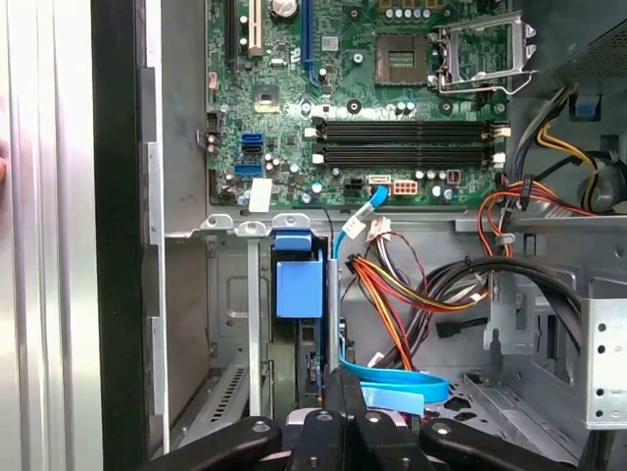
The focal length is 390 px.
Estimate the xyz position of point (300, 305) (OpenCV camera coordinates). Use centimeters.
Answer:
(-0.6, 3.0, 18.0)

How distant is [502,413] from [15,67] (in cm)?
47.5

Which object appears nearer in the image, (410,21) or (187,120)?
(187,120)

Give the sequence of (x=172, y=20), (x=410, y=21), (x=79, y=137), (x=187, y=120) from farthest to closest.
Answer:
(x=79, y=137) → (x=410, y=21) → (x=187, y=120) → (x=172, y=20)

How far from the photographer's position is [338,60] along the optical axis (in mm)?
315

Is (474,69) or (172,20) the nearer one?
(172,20)

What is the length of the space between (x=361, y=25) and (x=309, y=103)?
77 millimetres

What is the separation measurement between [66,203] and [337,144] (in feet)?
0.796

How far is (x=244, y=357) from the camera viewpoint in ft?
1.105

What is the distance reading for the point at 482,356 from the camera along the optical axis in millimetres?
338

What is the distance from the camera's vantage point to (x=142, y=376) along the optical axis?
166 mm

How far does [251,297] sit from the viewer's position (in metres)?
0.184

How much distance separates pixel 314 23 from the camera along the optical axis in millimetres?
314

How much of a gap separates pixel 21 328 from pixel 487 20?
0.471 metres

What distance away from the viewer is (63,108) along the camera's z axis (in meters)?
0.334

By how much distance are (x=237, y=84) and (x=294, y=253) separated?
0.194 meters

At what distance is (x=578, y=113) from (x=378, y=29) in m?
0.183

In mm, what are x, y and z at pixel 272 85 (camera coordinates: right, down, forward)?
(-33, -126, 314)

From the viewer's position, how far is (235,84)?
1.031 feet

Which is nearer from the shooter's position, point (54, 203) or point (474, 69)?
point (474, 69)

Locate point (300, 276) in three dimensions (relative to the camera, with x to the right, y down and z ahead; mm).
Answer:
(-6, 16, 180)

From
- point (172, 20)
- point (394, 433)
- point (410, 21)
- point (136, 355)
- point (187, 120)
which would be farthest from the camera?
point (410, 21)

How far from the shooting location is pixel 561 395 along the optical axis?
249mm
